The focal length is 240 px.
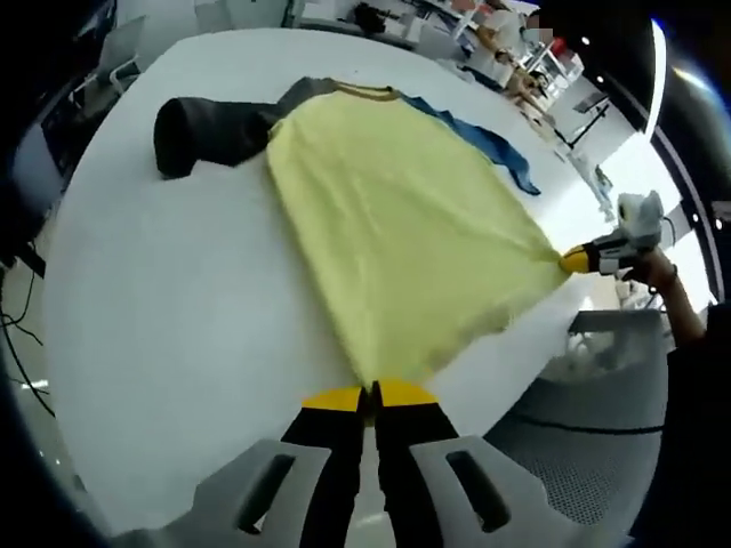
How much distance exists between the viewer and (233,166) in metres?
0.177

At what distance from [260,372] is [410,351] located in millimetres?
97

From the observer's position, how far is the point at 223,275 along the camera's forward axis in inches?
5.55

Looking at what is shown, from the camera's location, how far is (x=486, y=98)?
76.5 centimetres

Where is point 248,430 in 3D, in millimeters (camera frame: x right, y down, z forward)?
(-73, 94, 109)

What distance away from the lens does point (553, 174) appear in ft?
2.019

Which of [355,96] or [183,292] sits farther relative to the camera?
[355,96]

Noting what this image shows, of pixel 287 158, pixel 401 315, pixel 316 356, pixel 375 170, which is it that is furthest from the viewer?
pixel 375 170

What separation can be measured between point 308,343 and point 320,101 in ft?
0.967

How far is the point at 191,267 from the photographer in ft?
0.438

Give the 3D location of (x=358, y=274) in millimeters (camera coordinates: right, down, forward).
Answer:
(-8, 0, 161)

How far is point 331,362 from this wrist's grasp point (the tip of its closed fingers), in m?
0.031

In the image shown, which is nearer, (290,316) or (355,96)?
(290,316)

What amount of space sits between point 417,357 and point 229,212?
17.5 centimetres

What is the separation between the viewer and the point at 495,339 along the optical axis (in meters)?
0.202

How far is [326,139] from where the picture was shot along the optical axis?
0.219 meters

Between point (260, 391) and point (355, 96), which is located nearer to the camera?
point (260, 391)

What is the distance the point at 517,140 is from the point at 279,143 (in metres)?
0.746

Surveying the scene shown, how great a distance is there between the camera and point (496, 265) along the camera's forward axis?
23.4 centimetres

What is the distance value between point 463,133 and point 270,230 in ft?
1.329

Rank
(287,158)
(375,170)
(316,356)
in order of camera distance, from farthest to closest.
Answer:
(375,170) → (287,158) → (316,356)

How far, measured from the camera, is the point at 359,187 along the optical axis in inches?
8.09

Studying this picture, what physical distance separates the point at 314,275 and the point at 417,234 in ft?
0.321

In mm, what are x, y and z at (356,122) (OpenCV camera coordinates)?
(-17, -188, 259)

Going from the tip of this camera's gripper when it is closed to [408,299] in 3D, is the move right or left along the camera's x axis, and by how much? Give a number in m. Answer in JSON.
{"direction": "right", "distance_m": 0.030}

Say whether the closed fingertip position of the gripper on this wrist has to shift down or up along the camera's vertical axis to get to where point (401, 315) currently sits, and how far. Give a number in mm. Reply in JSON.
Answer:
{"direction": "up", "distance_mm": 21}

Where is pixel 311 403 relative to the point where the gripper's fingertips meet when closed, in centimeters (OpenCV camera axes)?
(-2.2, 0.4, -3.6)
